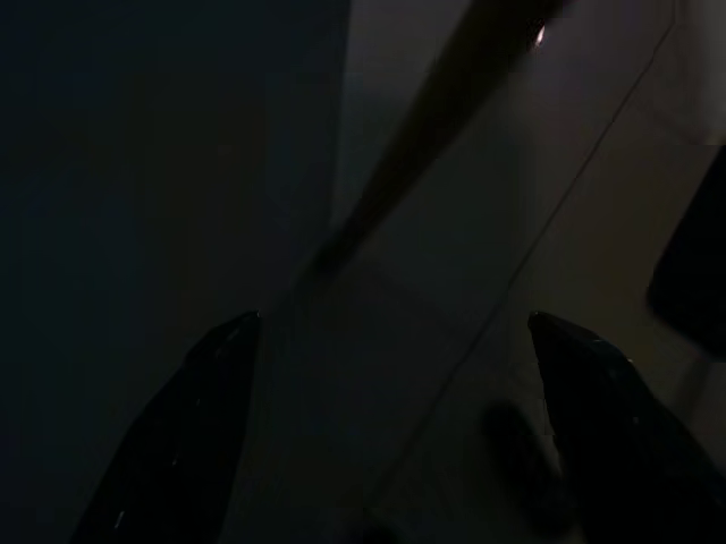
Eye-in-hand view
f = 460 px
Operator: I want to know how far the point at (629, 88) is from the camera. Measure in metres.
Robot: 0.810 metres
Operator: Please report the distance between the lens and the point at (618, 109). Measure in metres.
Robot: 0.803 metres
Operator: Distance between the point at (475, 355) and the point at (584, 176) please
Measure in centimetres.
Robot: 36.9 centimetres
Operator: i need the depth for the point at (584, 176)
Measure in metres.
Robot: 0.771 metres
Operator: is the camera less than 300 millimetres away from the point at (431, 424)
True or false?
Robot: false
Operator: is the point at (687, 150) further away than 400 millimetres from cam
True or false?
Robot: true
